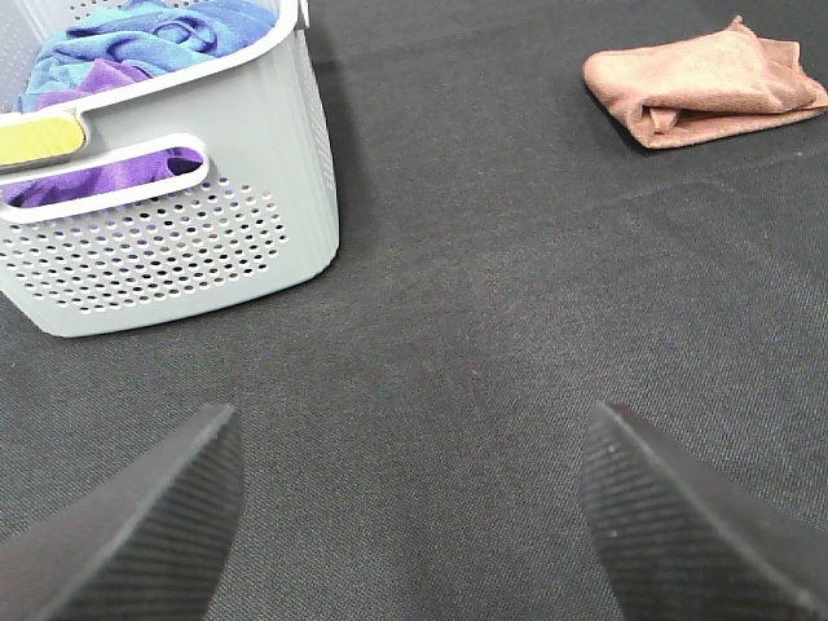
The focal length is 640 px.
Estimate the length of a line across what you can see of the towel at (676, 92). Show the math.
Real span ≈ 18.6 cm
Endpoints: (607, 111), (798, 60)
Span in the image = √((798 - 607)² + (111 - 60)²) = 198 px
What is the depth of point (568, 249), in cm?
47.8
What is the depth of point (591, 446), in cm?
11.6
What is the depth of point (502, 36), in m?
0.676
